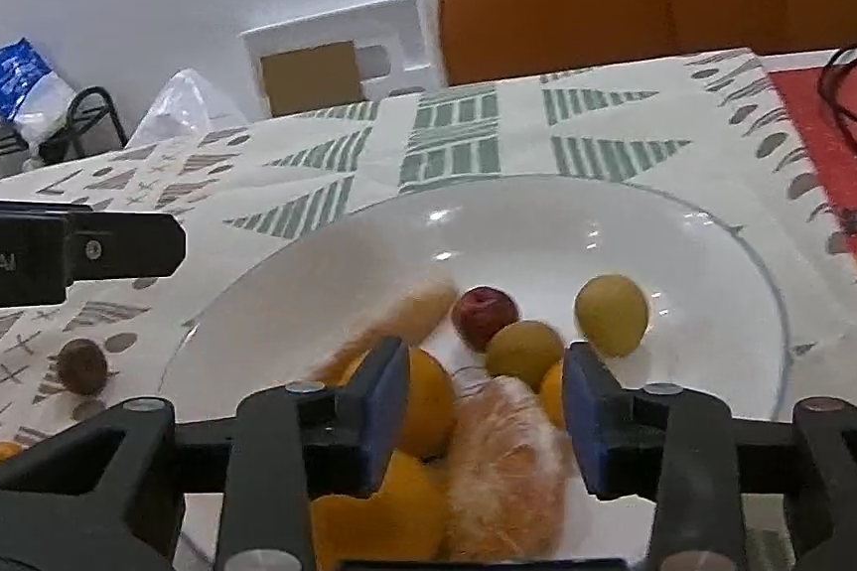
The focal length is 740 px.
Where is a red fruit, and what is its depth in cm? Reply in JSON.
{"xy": [480, 313], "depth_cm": 27.1}
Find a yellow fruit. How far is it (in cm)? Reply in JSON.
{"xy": [612, 309], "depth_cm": 25.0}
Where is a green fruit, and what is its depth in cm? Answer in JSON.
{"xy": [523, 349], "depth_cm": 24.2}
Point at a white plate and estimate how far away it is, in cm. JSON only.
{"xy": [529, 236], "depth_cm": 30.2}
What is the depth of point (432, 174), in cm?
41.5
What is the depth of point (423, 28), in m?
1.748
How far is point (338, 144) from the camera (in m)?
0.486
